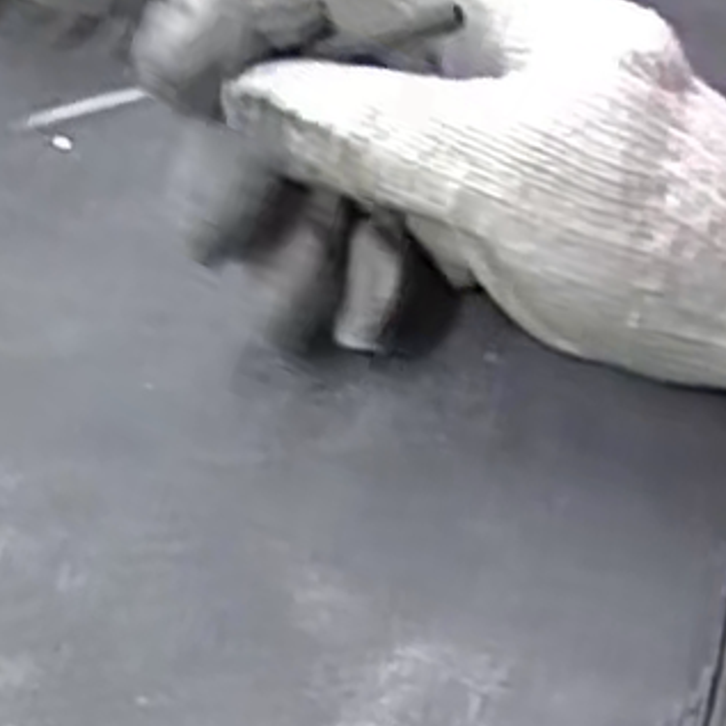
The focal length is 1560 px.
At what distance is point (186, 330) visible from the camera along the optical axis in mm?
382

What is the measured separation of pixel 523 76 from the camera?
12.96 inches

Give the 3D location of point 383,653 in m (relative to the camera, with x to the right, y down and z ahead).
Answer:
(0.004, 0.060, 0.327)

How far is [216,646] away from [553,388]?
0.342 feet

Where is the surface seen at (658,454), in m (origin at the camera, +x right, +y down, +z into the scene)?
(0.070, 0.022, 0.368)

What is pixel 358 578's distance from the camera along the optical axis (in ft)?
1.118

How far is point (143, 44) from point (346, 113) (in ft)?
0.169

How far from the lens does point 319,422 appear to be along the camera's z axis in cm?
36.9

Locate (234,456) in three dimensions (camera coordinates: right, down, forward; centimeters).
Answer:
(-2.9, 2.1, 36.3)

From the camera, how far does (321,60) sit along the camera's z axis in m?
0.346

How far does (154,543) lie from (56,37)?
18.5 centimetres

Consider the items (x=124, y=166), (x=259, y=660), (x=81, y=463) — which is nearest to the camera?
(x=259, y=660)

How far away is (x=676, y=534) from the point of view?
0.355 meters

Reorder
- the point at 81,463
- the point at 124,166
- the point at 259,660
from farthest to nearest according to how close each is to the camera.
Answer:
the point at 124,166, the point at 81,463, the point at 259,660

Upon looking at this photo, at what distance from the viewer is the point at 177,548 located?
0.346 m

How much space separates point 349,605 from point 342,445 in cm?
4.4

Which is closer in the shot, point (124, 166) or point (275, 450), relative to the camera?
point (275, 450)

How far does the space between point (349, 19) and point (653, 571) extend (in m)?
0.140

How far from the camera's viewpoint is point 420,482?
35.9 cm

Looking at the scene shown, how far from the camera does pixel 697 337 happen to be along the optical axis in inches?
13.43

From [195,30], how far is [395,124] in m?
0.050

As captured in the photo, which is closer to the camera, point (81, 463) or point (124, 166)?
point (81, 463)

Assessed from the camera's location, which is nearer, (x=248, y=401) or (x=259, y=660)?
(x=259, y=660)
